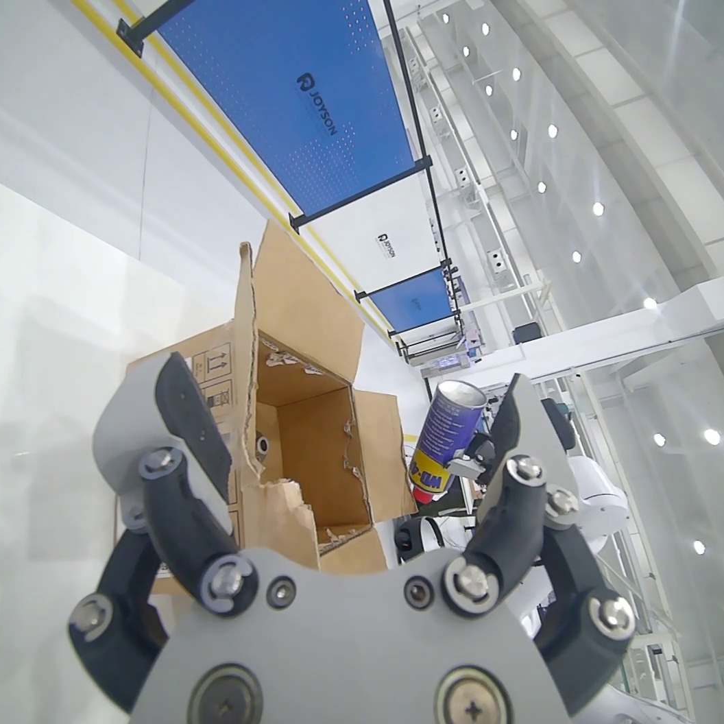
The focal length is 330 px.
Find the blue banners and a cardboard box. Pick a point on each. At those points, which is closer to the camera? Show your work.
Blue banners: at (289, 90), depth ≈ 171.3 cm
Cardboard box: at (206, 363), depth ≈ 32.2 cm
Depths: 32.2 < 171.3
Answer: cardboard box
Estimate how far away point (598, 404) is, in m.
7.061
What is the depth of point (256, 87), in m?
1.684
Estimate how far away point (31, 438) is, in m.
0.271
